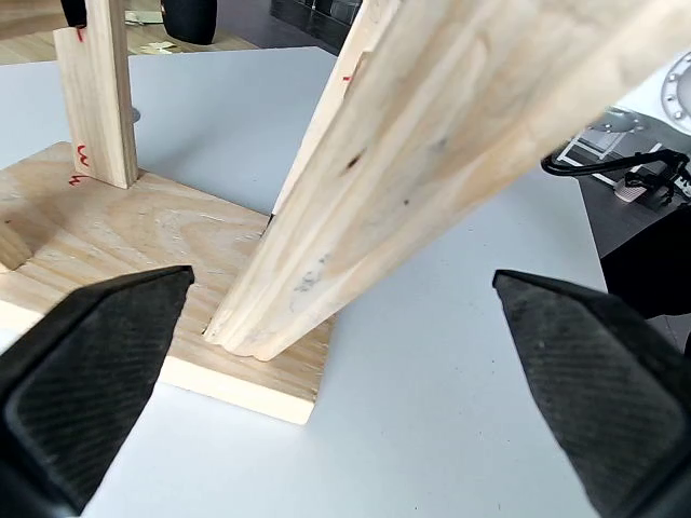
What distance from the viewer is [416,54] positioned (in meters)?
0.073

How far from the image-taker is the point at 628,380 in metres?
0.055

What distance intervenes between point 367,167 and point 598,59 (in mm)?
52

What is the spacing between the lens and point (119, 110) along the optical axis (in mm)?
212

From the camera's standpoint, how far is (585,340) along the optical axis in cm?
6.4

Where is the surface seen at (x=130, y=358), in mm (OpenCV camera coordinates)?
(-46, 19, 71)

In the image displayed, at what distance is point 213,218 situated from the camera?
252mm

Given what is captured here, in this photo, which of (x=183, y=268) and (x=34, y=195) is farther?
(x=34, y=195)

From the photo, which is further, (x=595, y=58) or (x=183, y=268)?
(x=183, y=268)

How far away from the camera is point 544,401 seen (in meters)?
0.075

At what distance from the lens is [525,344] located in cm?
8.3

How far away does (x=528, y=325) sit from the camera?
81mm

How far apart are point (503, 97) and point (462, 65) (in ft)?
0.038

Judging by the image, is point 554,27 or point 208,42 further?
point 208,42

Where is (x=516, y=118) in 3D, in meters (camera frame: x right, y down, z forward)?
(0.039, -0.035, 0.075)

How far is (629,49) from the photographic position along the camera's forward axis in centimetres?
6.2

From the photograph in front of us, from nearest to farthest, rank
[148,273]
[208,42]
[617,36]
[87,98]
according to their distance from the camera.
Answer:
[617,36] → [148,273] → [87,98] → [208,42]

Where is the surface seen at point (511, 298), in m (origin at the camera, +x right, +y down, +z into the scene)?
(0.045, 0.008, 0.087)

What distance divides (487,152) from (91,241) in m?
0.211

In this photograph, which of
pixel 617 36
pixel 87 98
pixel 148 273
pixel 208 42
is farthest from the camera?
pixel 208 42

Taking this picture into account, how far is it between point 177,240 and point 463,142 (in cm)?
20.5

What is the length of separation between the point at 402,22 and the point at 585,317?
72mm
